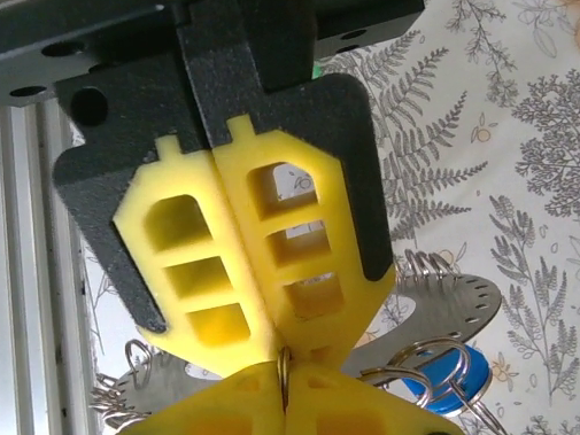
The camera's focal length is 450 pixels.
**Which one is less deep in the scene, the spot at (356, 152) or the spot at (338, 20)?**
spot at (356, 152)

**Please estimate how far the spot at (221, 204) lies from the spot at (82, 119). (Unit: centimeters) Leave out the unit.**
2.7

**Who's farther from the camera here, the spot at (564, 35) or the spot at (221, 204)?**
spot at (564, 35)

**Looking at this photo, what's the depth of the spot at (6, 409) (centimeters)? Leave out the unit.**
25.0

